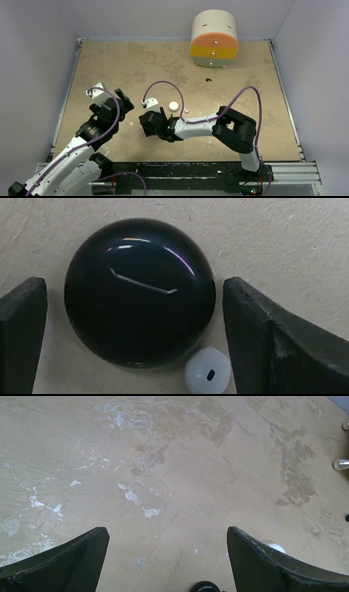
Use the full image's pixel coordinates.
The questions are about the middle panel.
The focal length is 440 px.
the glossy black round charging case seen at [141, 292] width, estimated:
1.9 in
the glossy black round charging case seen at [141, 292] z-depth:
5.3 in
